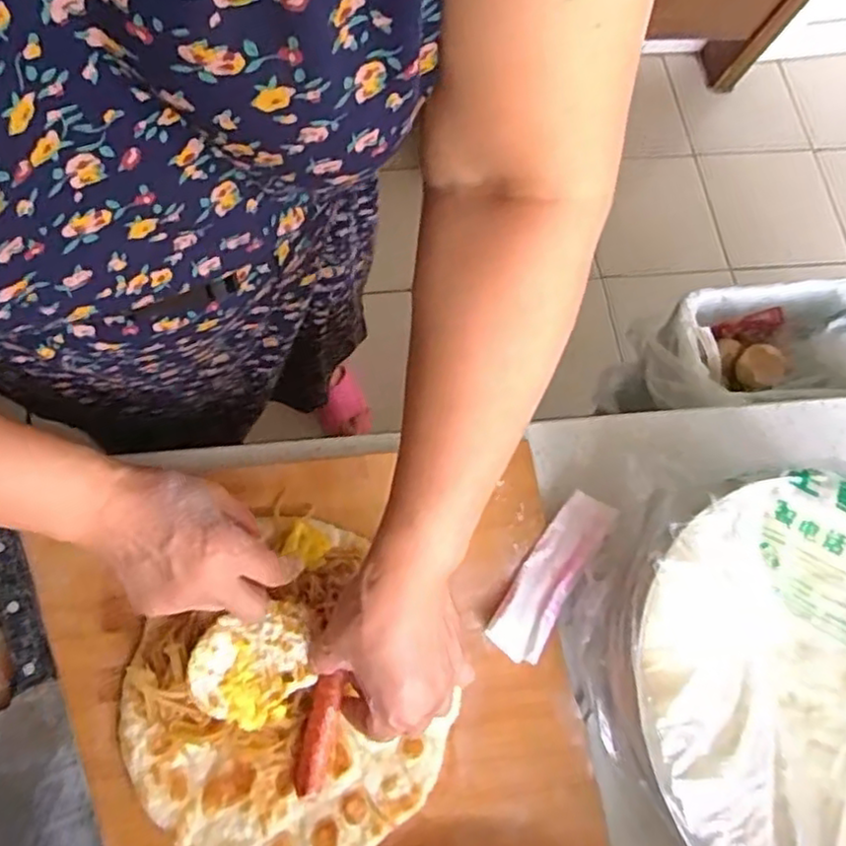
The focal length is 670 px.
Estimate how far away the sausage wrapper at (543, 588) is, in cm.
48.8
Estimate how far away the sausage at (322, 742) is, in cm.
43.2
